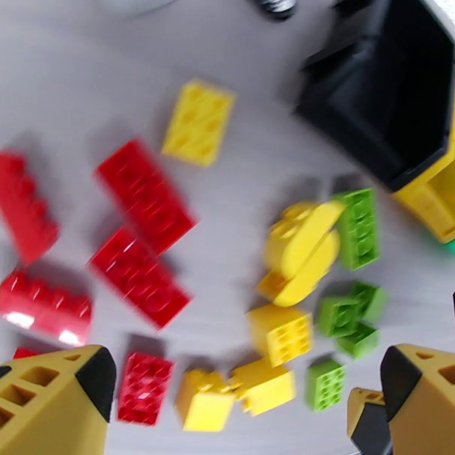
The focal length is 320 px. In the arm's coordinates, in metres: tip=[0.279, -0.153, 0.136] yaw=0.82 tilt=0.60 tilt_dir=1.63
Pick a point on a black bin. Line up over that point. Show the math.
Black bin: at (379, 92)
Going straight down, the gripper lands at: (165, 288)
Offset right in the picture ≈ 0.208 m
Offset up in the picture ≈ 0.167 m
Picture right, in the arm's axes = (cos(yaw), sin(yaw)) = (cos(0.82), sin(0.82)) = (0.682, 0.731)
Picture up, in the arm's axes = (-sin(yaw), cos(yaw)) = (-0.731, 0.682)
Move = offset right × picture right + offset up × picture up = 0.208 × (0.682, 0.731) + 0.167 × (-0.731, 0.682) = (0.020, 0.266) m
New position = tip + move = (0.279, -0.153) + (0.020, 0.266) = (0.299, 0.113) m
Distance to move = √(0.020² + 0.266²) = 0.267 m
Lined up before moving (within 0.02 m)? 0.267 ≥ 0.02, so no
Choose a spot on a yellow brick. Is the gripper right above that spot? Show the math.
Yellow brick: at (204, 106)
Going straight down, the gripper lands at: (165, 288)
Offset right in the picture ≈ 0.024 m
Offset up in the picture ≈ 0.114 m
Picture right, in the arm's axes = (cos(yaw), sin(yaw)) = (cos(0.82), sin(0.82)) = (0.682, 0.731)
Picture up, in the arm's axes = (-sin(yaw), cos(yaw)) = (-0.731, 0.682)
Move = offset right × picture right + offset up × picture up = 0.024 × (0.682, 0.731) + 0.114 × (-0.731, 0.682) = (-0.067, 0.095) m
New position = tip + move = (0.279, -0.153) + (-0.067, 0.095) = (0.212, -0.058) m
Distance to move = √((-0.067)² + 0.095²) = 0.116 m
Lined up (within 0.02 m)? 0.116 ≥ 0.02, so no
